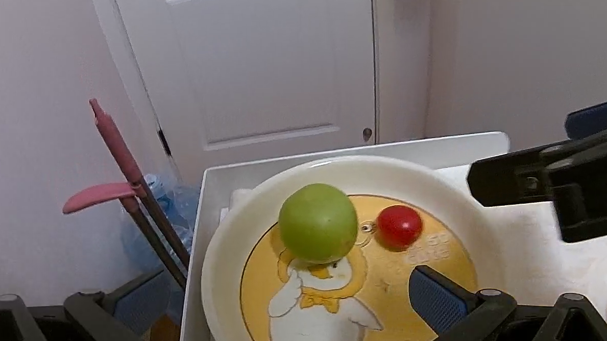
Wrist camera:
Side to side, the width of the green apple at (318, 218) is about 5 cm.
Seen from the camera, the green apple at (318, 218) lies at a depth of 24 cm.
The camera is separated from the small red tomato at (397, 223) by 26 cm.
